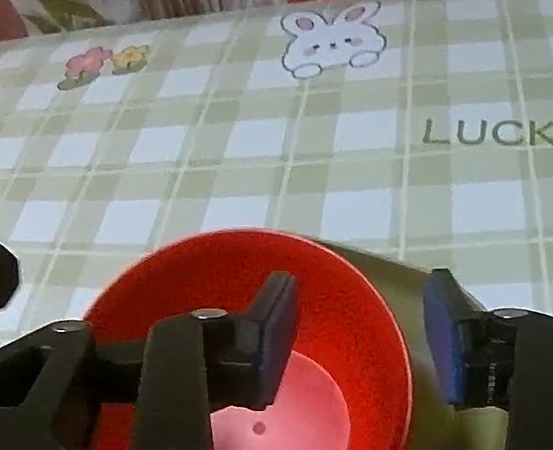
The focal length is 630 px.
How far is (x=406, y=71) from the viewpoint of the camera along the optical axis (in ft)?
1.283

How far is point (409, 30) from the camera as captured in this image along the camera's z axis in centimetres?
42.0

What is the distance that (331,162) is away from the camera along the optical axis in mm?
358

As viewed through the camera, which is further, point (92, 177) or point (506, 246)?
point (92, 177)

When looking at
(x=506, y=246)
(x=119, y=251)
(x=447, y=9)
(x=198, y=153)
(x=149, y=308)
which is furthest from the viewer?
(x=447, y=9)

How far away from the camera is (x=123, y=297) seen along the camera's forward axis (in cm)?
20.0

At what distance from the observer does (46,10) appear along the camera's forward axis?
0.591m

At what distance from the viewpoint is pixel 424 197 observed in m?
0.323

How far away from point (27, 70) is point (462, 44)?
0.360 m

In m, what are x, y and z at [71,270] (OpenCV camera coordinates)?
(-0.117, 0.028, 0.356)

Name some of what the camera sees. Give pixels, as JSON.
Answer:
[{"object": "olive dish", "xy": [434, 403]}, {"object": "red bowl", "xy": [342, 337]}]

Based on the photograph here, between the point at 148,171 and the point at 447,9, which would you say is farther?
the point at 447,9

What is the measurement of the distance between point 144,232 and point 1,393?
0.925 feet

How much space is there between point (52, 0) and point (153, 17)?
0.352ft

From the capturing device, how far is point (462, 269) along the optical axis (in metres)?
0.290

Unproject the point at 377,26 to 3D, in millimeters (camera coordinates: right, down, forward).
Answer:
(69, -138, 432)

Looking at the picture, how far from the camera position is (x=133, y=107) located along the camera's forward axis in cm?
44.0

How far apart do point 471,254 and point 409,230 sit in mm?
35
